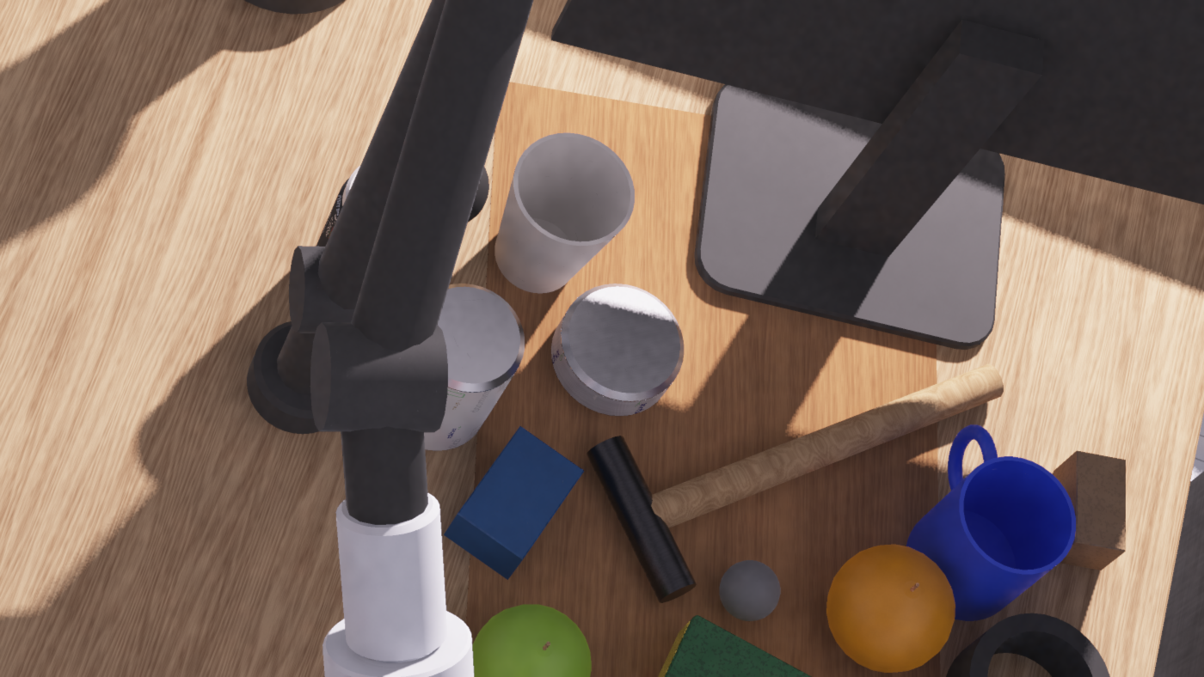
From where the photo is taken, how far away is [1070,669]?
1.953m

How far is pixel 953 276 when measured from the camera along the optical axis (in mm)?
2069

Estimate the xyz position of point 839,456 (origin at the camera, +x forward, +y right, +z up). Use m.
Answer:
(1.977, 0.160, -0.079)

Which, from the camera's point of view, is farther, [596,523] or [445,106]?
[596,523]

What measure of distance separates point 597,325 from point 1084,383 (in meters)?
0.368

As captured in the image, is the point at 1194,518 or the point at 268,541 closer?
the point at 268,541

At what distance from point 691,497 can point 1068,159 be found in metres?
0.340

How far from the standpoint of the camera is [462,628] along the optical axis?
1.487 m

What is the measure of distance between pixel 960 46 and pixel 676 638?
0.423 m

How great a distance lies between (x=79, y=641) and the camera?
1.806 metres

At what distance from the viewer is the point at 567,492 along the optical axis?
6.194ft

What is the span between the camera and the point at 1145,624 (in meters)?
2.011

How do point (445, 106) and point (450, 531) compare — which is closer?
point (445, 106)

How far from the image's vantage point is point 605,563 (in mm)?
1921

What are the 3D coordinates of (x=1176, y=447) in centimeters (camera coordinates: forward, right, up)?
(207.5, 40.5, -7.7)

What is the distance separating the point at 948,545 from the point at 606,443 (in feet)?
0.761

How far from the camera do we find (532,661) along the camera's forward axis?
5.924 feet
